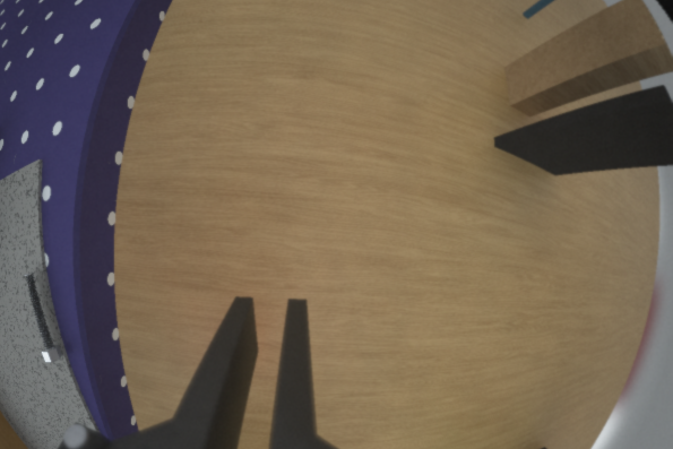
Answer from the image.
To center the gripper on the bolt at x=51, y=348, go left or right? left
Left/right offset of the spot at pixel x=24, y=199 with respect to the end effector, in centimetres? 10.8 centimetres to the left
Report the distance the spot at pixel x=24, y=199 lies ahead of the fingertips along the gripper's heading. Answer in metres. 0.008 metres
